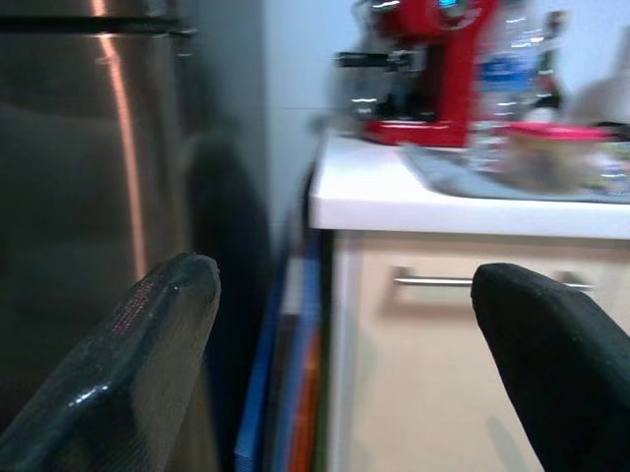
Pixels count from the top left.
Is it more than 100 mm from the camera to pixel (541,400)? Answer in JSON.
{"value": false}
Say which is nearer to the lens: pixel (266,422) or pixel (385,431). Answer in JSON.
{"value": "pixel (266,422)"}
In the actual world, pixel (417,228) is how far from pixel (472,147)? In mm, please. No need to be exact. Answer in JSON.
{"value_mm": 170}
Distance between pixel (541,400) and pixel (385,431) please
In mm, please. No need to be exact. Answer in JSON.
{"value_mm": 537}
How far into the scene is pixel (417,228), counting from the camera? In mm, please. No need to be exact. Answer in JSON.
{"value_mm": 425}
